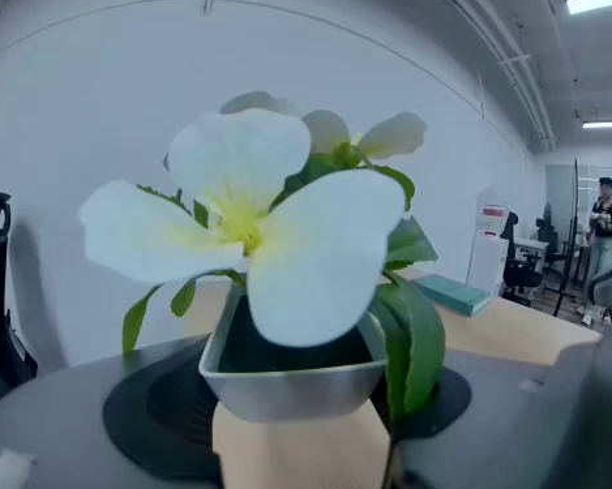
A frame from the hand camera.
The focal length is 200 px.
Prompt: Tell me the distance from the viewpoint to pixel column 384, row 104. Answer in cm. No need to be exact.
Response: 94

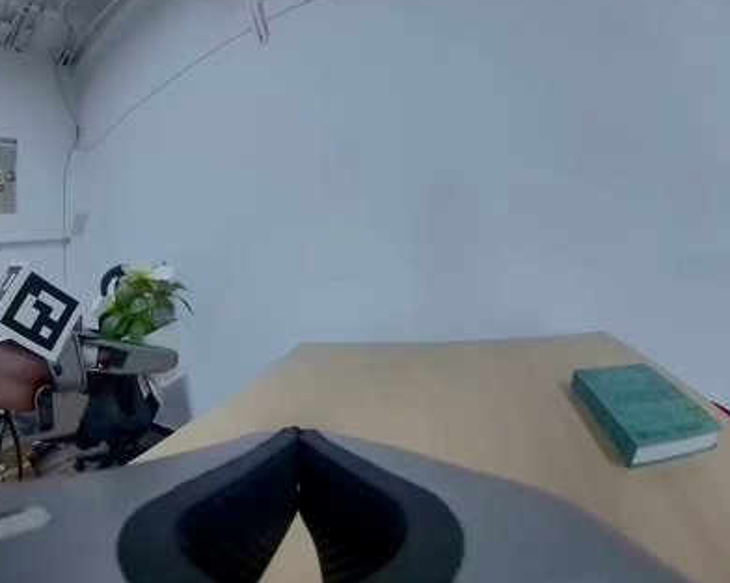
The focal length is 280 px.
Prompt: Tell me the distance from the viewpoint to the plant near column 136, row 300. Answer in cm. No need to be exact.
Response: 23

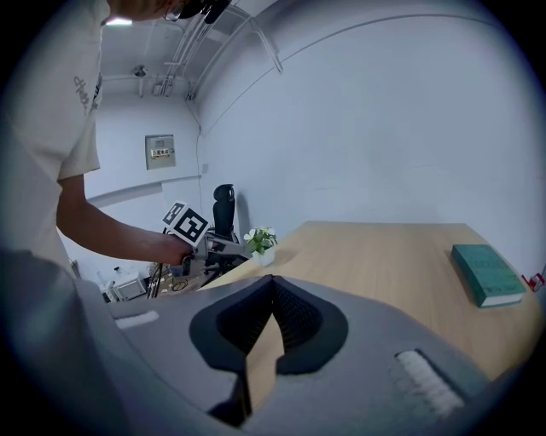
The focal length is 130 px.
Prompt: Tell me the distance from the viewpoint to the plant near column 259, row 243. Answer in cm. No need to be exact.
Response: 43

